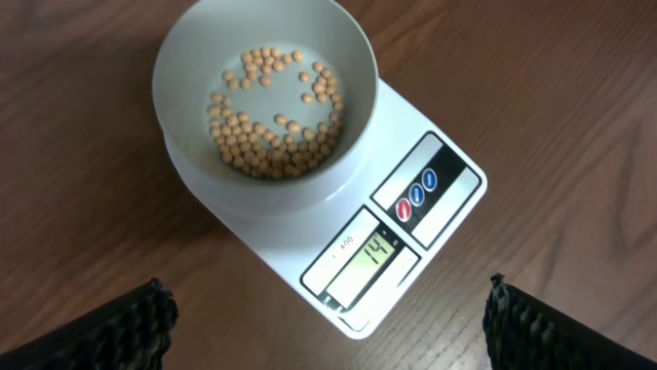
Prompt: How far forward of the tool tip is the white scale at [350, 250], along the tool axis (mm)?
Response: 113

Prompt: Does the end effector have to travel left to line up with the white scale?
Response: no

